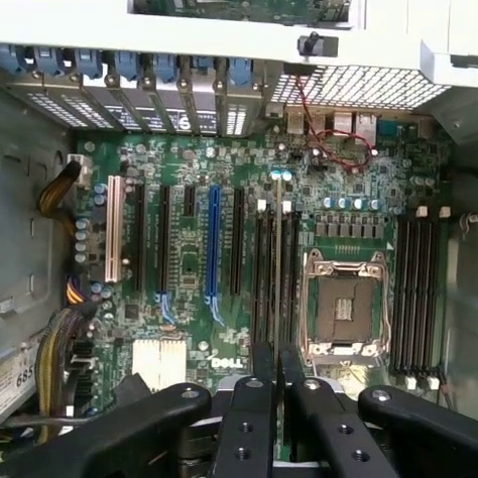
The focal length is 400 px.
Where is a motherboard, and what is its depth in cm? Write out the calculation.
Position in the image: (198, 228)
Edges: (74, 271), (396, 255)
Span in pixels = √((396 - 74)² + (271 - 255)²) = 322 px
Physical span ≈ 27.8 cm
Distance = focal length × physical span / span in pixels = 400 × 27.8 / 322 = 34.5 cm
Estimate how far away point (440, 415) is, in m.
0.091
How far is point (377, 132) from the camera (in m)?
0.340
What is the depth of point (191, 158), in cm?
33.7
